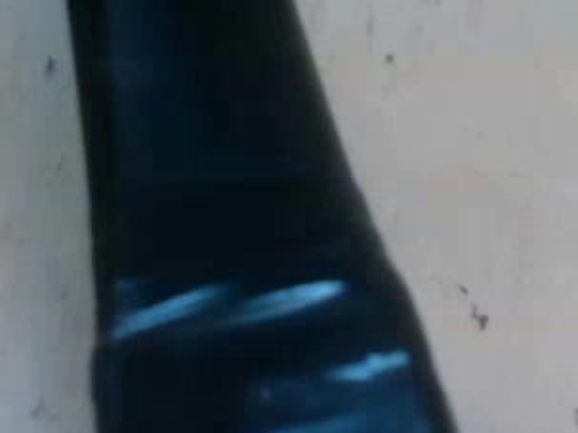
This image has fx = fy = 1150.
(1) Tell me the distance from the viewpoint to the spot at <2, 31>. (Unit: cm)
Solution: 25.3 cm.
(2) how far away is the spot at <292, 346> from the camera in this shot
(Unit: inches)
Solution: 3.3 in.
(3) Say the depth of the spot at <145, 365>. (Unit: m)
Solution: 0.085 m.
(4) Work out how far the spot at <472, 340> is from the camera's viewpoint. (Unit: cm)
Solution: 22.0 cm.
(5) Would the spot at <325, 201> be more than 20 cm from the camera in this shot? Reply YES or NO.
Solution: NO.
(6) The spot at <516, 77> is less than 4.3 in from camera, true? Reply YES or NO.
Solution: NO.
